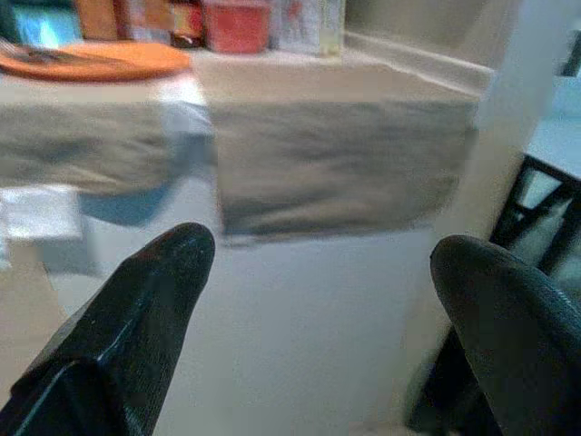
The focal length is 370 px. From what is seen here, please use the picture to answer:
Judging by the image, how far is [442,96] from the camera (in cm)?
44.6

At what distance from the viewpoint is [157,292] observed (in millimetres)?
70

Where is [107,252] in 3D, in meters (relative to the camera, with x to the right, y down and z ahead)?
(-0.220, 0.039, 0.432)

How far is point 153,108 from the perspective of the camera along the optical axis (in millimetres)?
353

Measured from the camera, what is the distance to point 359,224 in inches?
20.29

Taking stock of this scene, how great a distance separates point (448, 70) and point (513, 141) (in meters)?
0.135

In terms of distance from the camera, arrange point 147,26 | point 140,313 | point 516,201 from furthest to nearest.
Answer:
1. point 147,26
2. point 516,201
3. point 140,313

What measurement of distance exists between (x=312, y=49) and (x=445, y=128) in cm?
34.8

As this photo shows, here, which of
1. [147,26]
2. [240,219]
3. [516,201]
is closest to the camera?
[240,219]

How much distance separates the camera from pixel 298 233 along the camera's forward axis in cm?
49.7

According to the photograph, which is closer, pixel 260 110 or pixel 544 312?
pixel 544 312

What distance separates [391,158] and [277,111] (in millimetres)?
163

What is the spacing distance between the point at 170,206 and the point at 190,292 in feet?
1.169

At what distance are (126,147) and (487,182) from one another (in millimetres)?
486

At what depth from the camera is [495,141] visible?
1.646ft

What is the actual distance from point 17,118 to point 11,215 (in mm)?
92

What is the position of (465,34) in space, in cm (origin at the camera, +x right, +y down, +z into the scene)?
(22.4, -24.3, 48.1)

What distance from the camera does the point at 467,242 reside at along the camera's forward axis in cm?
9.1

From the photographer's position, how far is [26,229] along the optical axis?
13.88 inches

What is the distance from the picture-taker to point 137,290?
6.7cm

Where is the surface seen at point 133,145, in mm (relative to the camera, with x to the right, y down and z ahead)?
(-157, -72, 359)

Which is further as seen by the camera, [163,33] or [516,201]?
[163,33]

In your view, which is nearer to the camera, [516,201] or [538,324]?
[538,324]
